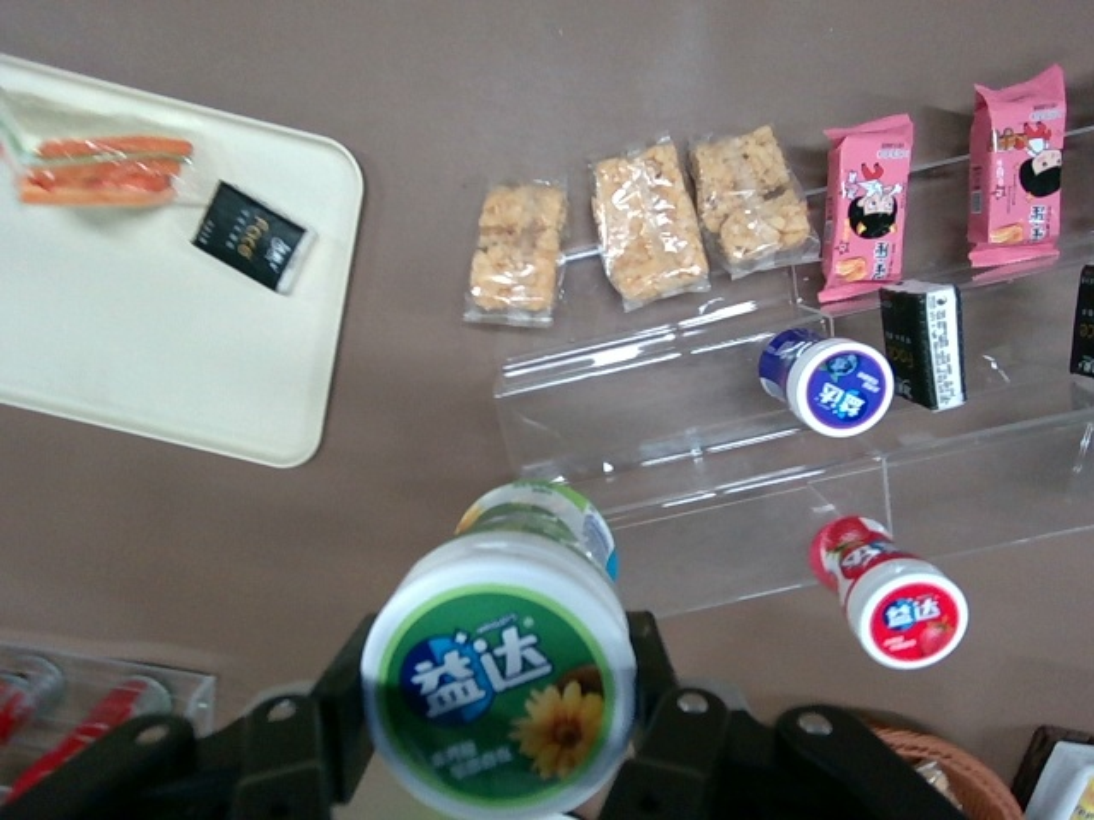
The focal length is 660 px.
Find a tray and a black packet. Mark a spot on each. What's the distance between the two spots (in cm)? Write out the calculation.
Tray: at (134, 333), depth ≈ 53.2 cm
Black packet: at (257, 240), depth ≈ 48.7 cm
Offset across the image ≈ 13.8 cm
Depth offset = 53.2 − 48.7 = 4.5 cm
Total distance = √(offset across the image² + depth offset²) = √(13.8² + 4.5²) = 14.5 cm
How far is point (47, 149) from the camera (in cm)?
40.9
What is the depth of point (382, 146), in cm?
50.2
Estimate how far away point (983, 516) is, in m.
0.55
